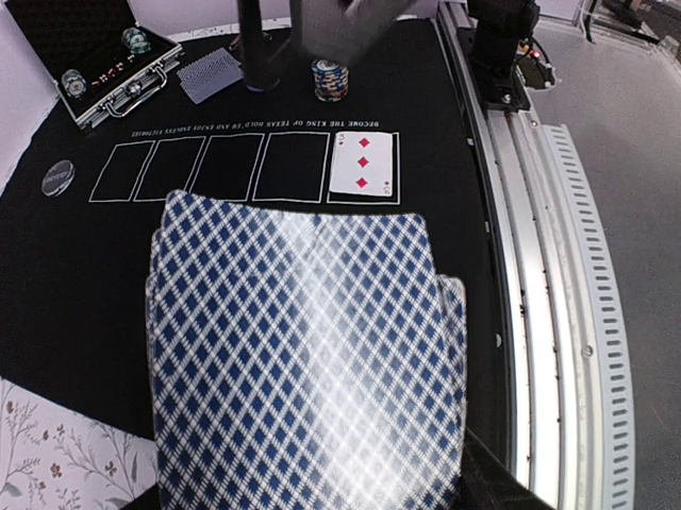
The distance between the camera and the spot at column 225, row 196 comes out to 36.6cm.
Measured from the camera, the spot at column 163, row 259 is 6.1cm away.
Of the spot at column 88, row 405 and the spot at column 435, row 151, the one in front from the camera's view is the spot at column 88, row 405.
The vector from the spot at column 425, row 300 to the spot at column 225, row 196 has a length of 32.8cm.
In terms of distance to the camera, between the spot at column 69, row 415 and the spot at column 546, row 14 the larger belongs to the spot at column 546, row 14.
